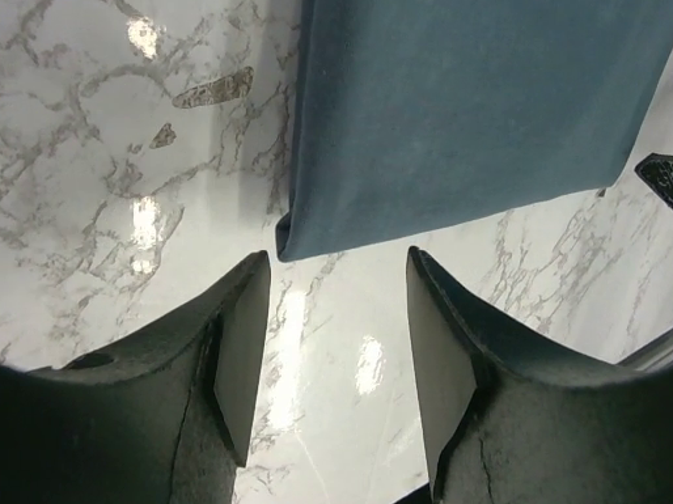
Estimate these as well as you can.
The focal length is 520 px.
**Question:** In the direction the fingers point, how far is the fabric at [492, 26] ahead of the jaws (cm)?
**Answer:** approx. 8.7 centimetres

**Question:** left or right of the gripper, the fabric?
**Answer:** right

